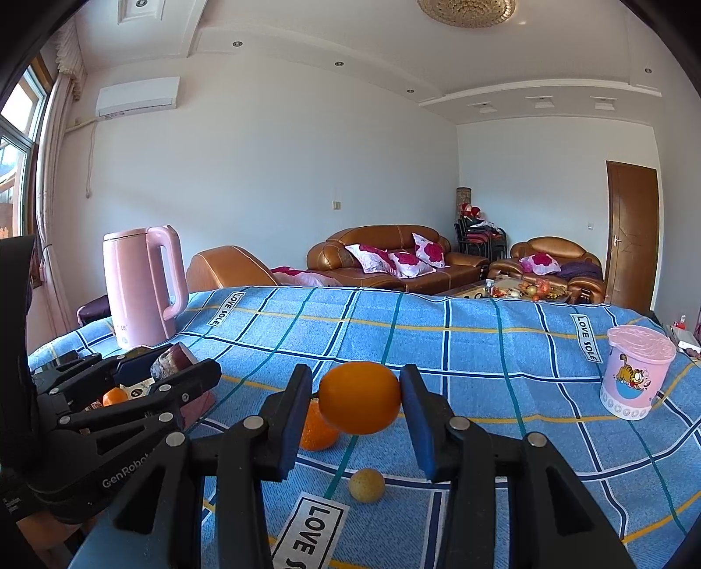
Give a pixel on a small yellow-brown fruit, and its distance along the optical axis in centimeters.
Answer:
(367, 485), 15.0 centimeters

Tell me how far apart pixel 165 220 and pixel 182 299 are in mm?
2016

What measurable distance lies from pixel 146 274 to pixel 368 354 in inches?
15.75

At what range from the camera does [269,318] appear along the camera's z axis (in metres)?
0.433

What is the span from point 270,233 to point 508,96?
3.564 metres

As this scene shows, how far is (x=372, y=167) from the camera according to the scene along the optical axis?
296.5 cm

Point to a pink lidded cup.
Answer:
(635, 372)

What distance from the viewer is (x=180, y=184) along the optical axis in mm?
1797

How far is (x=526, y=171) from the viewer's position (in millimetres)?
3107

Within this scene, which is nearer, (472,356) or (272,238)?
(472,356)

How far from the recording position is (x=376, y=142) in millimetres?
2921

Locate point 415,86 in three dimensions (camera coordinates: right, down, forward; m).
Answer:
(0.829, -2.890, 2.679)

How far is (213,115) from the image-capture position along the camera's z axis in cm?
176.8

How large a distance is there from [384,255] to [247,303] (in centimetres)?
213.5

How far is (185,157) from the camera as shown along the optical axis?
1747mm

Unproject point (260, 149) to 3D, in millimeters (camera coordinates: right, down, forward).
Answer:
(-881, -1443, 2152)

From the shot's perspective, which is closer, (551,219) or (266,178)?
(266,178)

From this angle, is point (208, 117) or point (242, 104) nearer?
point (208, 117)

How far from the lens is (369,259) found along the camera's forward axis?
2360 mm
